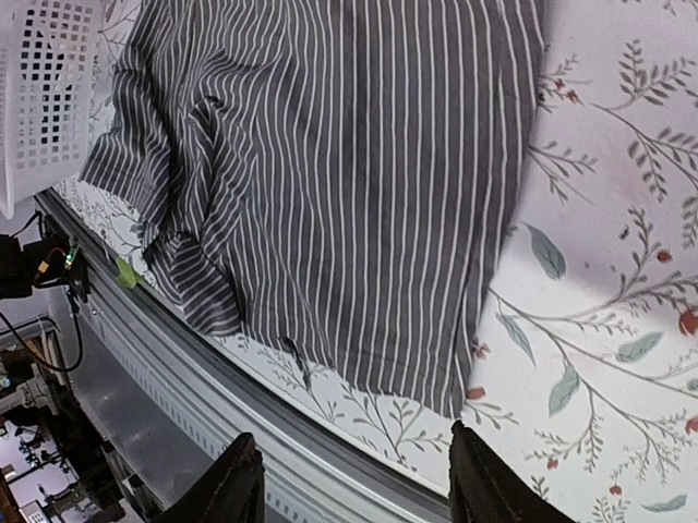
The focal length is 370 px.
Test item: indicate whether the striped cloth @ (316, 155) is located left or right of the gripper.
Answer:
left
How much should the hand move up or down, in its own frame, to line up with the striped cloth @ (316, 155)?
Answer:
57 millimeters up
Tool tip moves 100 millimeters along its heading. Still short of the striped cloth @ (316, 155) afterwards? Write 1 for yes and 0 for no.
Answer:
1
